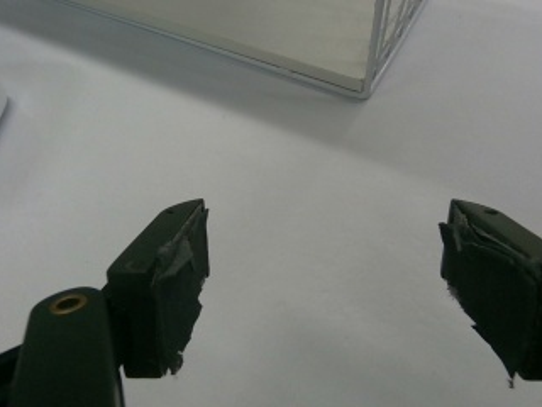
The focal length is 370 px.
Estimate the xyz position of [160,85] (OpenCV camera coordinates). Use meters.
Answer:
(-0.077, -0.082, 0.261)

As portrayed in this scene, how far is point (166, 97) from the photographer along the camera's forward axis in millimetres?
254

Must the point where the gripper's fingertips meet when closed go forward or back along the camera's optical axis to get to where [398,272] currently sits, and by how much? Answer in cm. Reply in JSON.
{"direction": "forward", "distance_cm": 6.4}

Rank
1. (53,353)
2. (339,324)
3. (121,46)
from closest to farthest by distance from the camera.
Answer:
(53,353) → (339,324) → (121,46)

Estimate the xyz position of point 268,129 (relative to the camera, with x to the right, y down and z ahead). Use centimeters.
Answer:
(-0.1, -4.6, 23.0)

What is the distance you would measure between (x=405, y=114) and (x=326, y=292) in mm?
126

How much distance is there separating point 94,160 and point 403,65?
0.697ft

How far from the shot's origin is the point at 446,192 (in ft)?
0.642

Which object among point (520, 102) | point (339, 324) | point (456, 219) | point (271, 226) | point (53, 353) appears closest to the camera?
point (53, 353)

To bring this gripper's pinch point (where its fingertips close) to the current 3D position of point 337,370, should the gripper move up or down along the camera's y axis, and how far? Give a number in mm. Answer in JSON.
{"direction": "down", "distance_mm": 65}

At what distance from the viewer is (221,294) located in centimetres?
18.0

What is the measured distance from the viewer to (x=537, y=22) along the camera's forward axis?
0.850ft

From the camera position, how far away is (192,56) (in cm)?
27.3

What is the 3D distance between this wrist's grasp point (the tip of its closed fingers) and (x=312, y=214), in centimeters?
8.6

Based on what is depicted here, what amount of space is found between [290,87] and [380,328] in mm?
163

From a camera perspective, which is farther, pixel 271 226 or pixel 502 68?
pixel 502 68

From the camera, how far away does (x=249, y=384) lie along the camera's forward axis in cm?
15.8

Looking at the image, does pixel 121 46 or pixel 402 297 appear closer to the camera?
pixel 402 297

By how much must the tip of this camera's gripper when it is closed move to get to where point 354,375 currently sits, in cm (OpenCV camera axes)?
(2.0, 6.7, 4.3)

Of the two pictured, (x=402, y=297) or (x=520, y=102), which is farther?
(x=520, y=102)

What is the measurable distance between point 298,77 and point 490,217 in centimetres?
18.9

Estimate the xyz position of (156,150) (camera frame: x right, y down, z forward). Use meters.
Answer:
(-0.070, -0.033, 0.231)

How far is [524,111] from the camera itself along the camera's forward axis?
21.9cm

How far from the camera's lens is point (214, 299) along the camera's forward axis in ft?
0.586

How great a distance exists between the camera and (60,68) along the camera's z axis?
0.281 m

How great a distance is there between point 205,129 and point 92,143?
0.072 m
